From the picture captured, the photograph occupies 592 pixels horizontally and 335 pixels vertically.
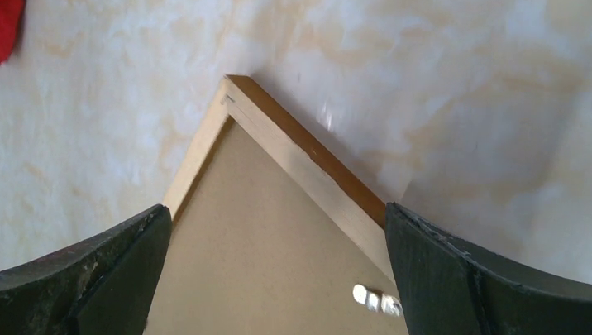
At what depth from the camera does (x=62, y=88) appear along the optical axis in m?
0.32

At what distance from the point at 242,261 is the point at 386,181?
0.10 m

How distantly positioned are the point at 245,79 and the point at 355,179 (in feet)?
0.27

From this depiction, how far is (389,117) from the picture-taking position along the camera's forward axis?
0.527 feet

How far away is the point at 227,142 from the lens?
0.689ft

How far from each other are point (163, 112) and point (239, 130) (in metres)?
0.08

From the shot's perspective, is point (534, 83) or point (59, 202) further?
point (59, 202)

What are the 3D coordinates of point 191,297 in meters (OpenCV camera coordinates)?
(-0.075, 0.093, 0.255)

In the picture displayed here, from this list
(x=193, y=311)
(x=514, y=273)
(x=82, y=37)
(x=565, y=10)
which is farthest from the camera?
(x=82, y=37)

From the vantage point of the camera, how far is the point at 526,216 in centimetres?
13.8

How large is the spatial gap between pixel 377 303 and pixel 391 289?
1.1cm

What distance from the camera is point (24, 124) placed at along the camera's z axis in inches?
14.99

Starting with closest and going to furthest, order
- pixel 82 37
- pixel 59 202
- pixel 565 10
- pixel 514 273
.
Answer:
pixel 514 273 → pixel 565 10 → pixel 82 37 → pixel 59 202

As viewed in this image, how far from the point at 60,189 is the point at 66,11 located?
0.559 feet

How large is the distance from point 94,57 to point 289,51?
192 mm

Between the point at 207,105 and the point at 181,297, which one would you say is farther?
the point at 181,297

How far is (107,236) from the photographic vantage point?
101 millimetres

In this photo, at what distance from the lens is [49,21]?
31.6 centimetres

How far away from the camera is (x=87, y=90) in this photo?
298 mm

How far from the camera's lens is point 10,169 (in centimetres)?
42.2

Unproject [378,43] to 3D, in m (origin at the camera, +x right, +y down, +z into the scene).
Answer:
(0.036, -0.055, 0.158)

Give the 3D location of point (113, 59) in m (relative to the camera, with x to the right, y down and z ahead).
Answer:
(-0.141, -0.084, 0.270)

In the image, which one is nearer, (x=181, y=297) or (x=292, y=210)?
(x=292, y=210)
